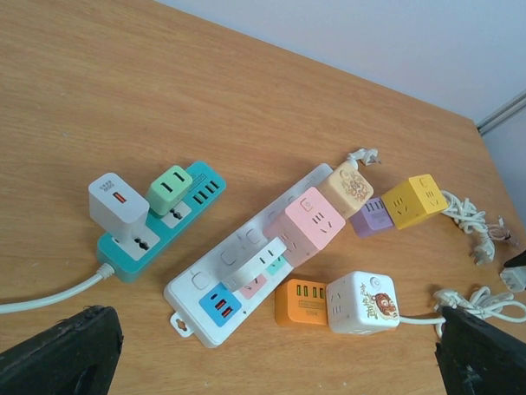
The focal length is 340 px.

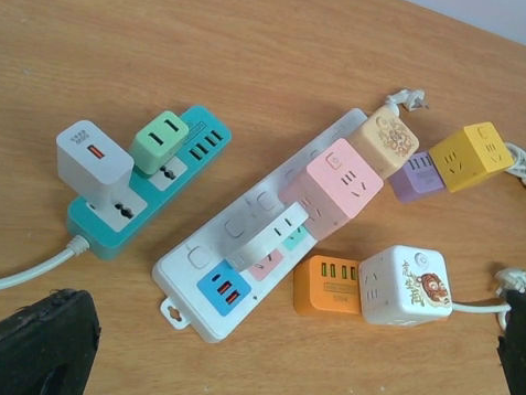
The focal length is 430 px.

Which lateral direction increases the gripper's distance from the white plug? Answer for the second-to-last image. Right
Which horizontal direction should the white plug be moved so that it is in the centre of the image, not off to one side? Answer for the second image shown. Right
